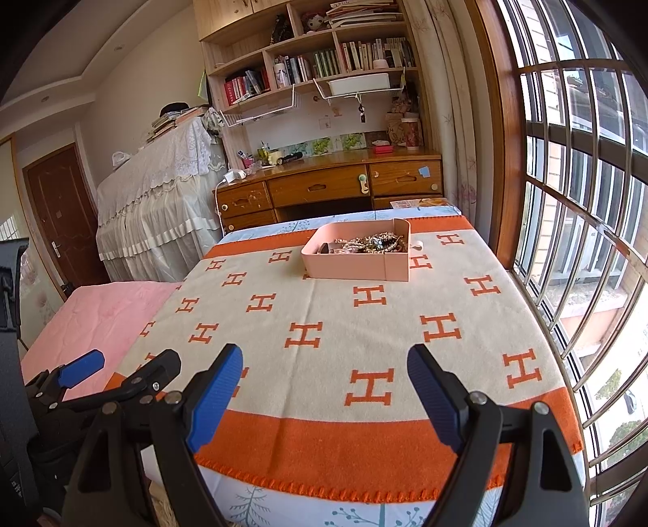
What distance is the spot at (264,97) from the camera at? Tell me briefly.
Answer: The camera sees the spot at (264,97) at a depth of 110.2 centimetres.
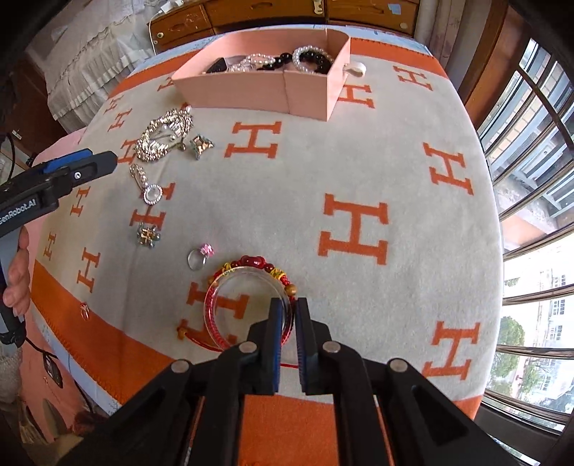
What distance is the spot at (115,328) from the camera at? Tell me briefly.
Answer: The camera sees the spot at (115,328) at a depth of 14.4 centimetres.
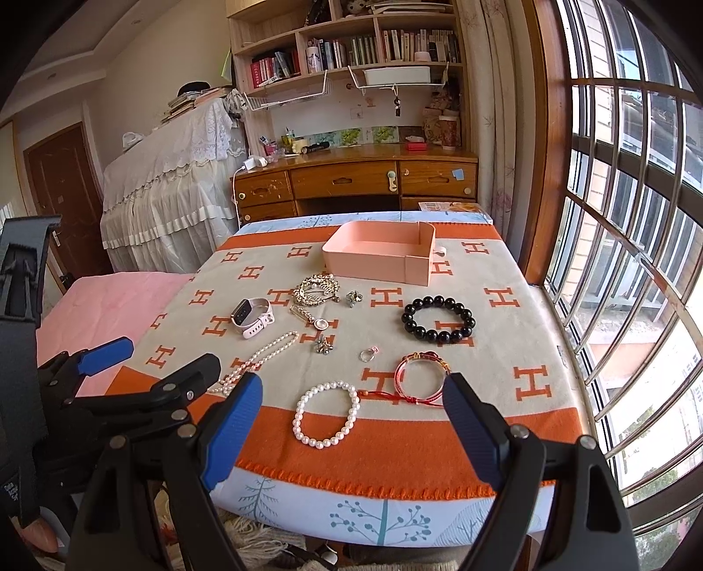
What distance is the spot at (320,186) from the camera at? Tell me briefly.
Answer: The camera sees the spot at (320,186) at a depth of 113.2 centimetres.
